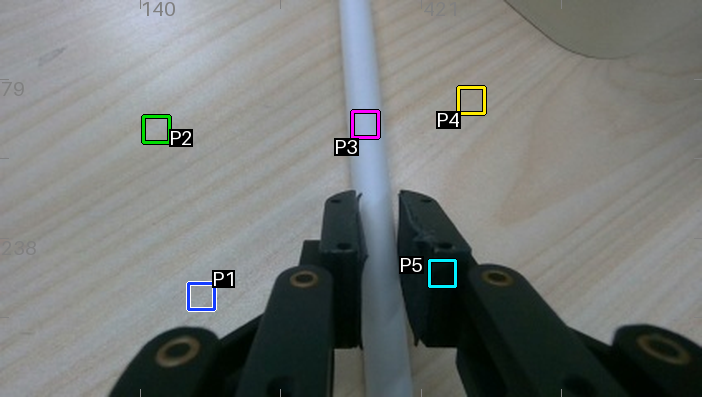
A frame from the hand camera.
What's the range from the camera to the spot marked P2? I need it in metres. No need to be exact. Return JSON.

{"value_m": 0.13}

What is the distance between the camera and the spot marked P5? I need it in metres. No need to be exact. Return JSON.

{"value_m": 0.07}

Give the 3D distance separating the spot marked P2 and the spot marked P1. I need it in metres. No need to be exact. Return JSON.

{"value_m": 0.06}

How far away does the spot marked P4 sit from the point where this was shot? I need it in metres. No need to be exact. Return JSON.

{"value_m": 0.13}

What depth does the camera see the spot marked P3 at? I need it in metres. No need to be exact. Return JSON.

{"value_m": 0.12}

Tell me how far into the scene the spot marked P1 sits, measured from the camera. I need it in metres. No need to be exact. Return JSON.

{"value_m": 0.11}

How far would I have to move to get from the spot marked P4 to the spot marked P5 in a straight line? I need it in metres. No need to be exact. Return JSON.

{"value_m": 0.08}

